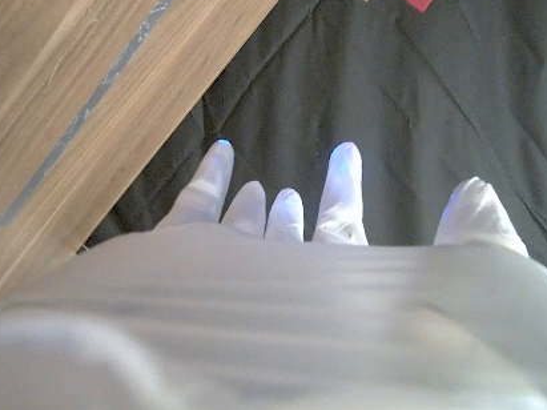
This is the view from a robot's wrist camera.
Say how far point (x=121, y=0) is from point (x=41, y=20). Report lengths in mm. approx. 69 millimeters
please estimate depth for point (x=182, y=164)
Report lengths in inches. approx. 24.3 inches
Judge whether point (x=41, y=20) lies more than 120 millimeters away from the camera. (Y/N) Y
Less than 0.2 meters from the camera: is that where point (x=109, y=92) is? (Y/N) N
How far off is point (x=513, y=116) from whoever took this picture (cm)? approx. 55.6 centimeters
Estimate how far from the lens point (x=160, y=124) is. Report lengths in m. approx. 0.536 meters
